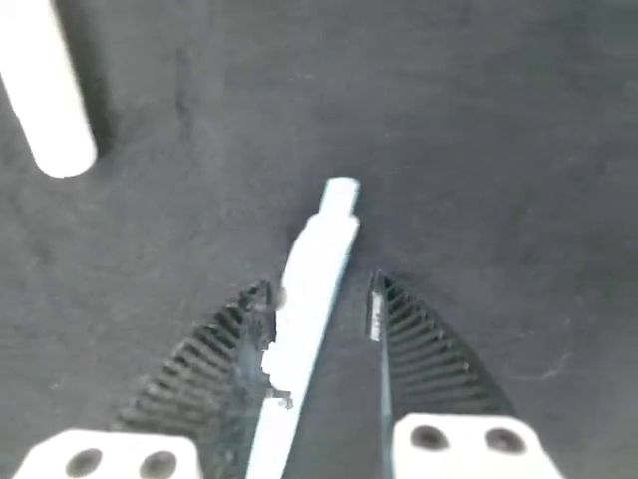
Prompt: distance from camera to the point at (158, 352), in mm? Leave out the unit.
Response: 144

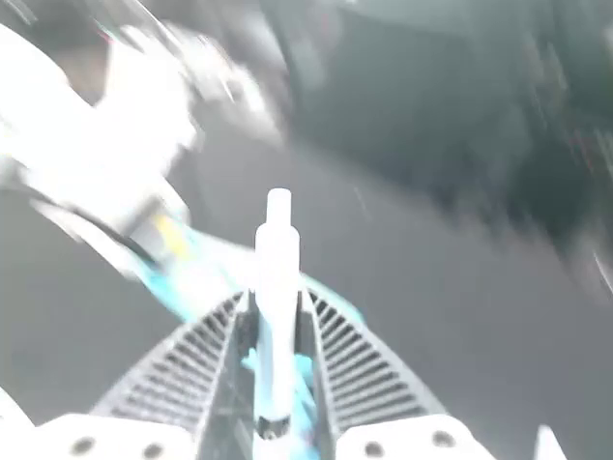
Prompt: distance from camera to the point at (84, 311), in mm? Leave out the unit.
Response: 412

